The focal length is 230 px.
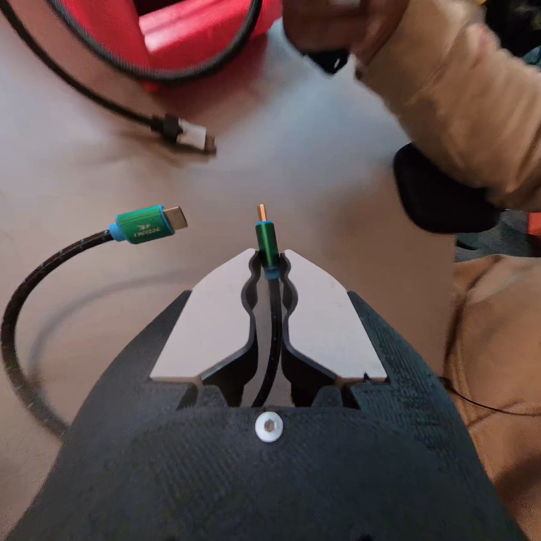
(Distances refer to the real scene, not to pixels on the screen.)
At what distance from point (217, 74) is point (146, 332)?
296 mm

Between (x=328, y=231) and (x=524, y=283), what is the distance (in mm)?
198

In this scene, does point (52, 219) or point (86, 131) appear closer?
point (52, 219)

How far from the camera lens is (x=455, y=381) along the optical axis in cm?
24.5

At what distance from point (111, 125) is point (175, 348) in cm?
23.7

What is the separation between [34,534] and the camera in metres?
0.04

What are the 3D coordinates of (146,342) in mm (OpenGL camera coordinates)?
(-39, -23, -73)

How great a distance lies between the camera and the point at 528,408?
206mm

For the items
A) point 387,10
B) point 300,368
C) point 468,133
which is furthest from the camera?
point 468,133

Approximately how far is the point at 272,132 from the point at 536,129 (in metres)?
0.28

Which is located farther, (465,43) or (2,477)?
(465,43)

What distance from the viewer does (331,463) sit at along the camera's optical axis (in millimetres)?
45

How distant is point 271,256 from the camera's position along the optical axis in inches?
5.10

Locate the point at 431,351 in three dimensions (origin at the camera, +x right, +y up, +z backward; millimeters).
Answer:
(183, -93, -264)

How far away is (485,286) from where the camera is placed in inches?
11.18

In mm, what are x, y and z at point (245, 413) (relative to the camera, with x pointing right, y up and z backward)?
(-6, -32, -52)

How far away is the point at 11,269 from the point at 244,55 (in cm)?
31.3

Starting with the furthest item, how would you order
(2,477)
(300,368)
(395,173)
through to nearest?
(395,173) → (2,477) → (300,368)

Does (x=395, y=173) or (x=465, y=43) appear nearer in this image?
(x=465, y=43)

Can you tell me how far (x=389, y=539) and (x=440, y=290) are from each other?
1.035ft

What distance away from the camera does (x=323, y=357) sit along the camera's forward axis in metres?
0.07

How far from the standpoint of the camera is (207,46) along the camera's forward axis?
21.0cm

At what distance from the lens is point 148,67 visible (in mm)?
188
